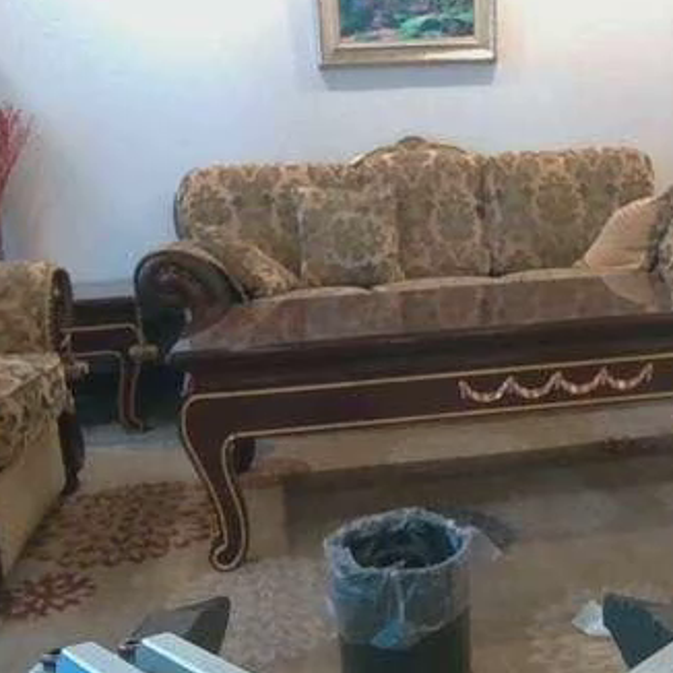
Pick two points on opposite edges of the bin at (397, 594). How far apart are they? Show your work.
True span ≈ 21.6 cm
Opposite edges: (329, 594), (469, 594)
Span in the image = 469 - 329 = 140 px
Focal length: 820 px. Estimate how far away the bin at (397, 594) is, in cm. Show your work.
Depth = focal length * true span / span in the image = 820 * 21.6 / 140 = 126.5 cm
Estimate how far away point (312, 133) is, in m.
3.631
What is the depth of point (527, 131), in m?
3.755
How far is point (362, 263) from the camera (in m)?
3.302
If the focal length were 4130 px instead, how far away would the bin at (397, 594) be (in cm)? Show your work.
Depth = focal length * true span / span in the image = 4130 * 21.6 / 140 = 637.2 cm
